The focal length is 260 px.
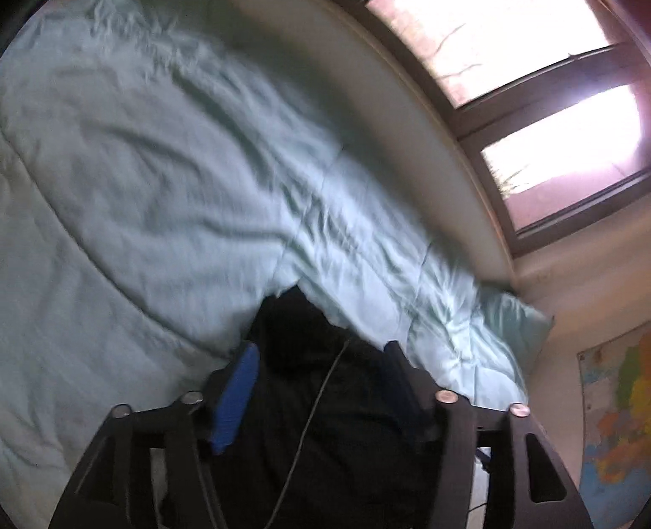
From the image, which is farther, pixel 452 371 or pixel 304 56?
pixel 452 371

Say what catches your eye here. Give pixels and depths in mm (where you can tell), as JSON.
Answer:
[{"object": "pale green quilt", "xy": [157, 178], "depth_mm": 263}, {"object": "black garment", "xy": [322, 411]}, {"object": "coloured map", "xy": [624, 431]}, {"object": "pale green pillow", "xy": [514, 321], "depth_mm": 810}]

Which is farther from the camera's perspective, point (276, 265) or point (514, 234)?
point (514, 234)

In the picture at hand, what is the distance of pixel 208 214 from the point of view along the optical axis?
0.305 meters

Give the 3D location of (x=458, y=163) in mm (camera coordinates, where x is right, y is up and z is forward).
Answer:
(381, 293, 640)

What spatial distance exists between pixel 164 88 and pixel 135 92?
2.25 inches

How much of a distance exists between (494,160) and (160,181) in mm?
956

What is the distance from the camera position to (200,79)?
355 millimetres

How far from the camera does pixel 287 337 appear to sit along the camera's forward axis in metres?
0.313

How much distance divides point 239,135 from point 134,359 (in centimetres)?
36.3

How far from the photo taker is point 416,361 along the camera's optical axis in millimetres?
559

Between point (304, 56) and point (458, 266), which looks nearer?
point (304, 56)

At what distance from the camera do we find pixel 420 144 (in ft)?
2.083

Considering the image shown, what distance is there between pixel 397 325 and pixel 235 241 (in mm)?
394

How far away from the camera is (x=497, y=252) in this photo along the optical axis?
814 mm

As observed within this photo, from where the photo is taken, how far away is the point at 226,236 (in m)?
0.319

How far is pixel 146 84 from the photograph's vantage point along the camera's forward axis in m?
0.273

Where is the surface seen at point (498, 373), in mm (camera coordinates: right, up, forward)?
(610, -375, 707)
